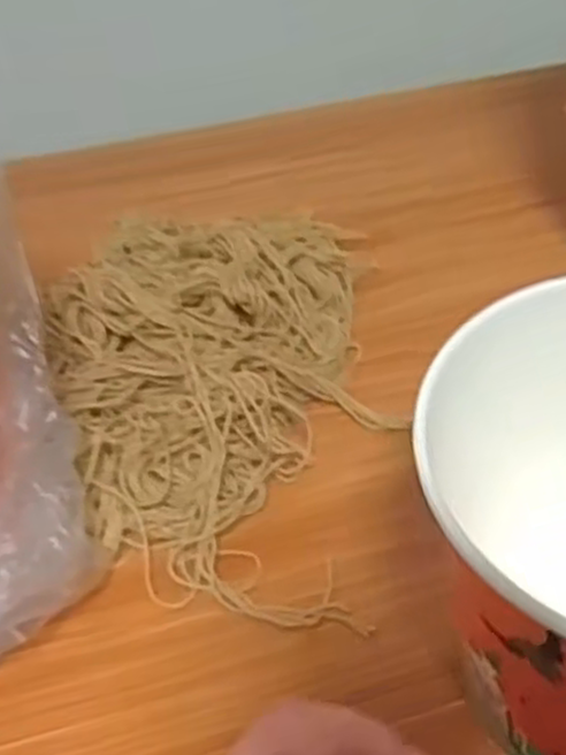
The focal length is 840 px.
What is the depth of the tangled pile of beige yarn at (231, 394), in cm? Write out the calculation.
Endpoints: (284, 218), (284, 628)
Actual span ≈ 22.2 cm
Span in the image = 628 − 218 = 410 px
Distance = focal length × actual span ÷ span in the image = 840 × 22.2 ÷ 410 = 45.5 cm
